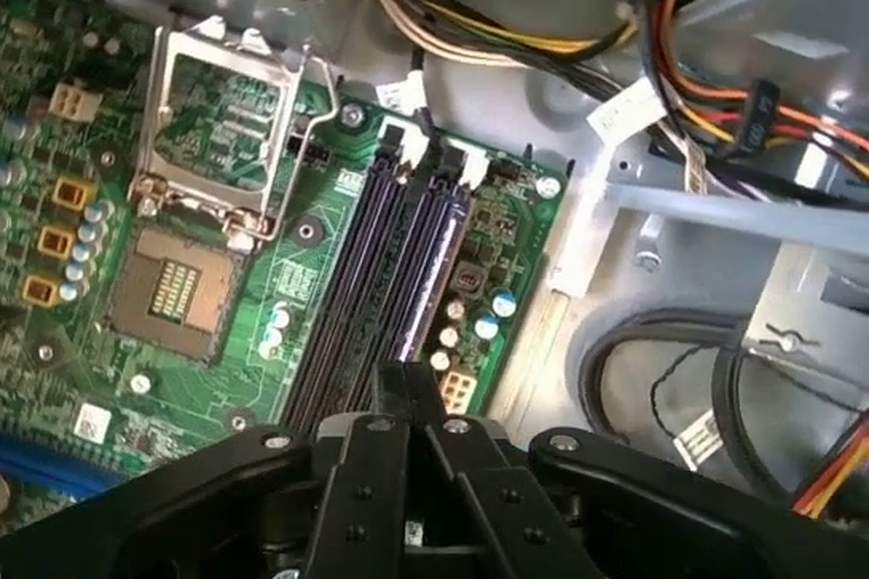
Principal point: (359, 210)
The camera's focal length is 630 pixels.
(1) Determine the vector, in millimeters, from the camera's origin to the square processor socket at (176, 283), with components along x right, y down, z forward.
Solution: (-66, 26, 226)
